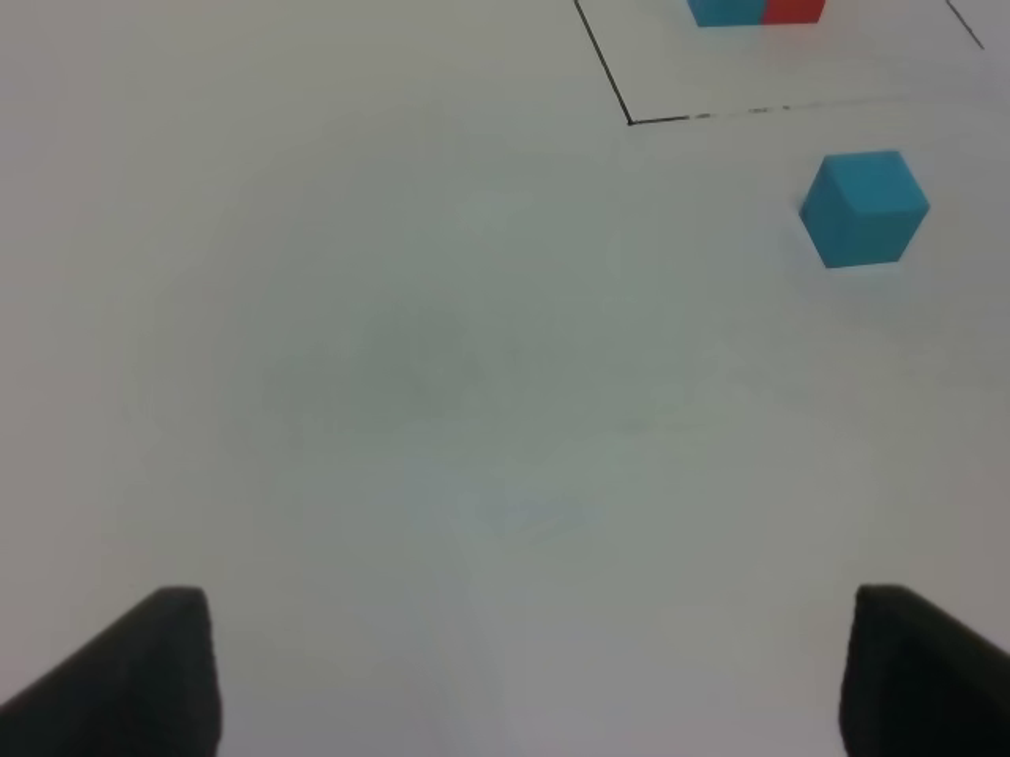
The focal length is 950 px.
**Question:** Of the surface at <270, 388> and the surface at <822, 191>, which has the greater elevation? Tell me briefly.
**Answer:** The one that's higher is the surface at <822, 191>.

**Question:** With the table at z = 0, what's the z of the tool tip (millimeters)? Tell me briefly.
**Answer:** To bring its tips level with the table, the hand must descend 216 mm.

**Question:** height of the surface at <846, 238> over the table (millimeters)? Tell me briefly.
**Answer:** Relative to the table, the height of the surface at <846, 238> is 20 mm.

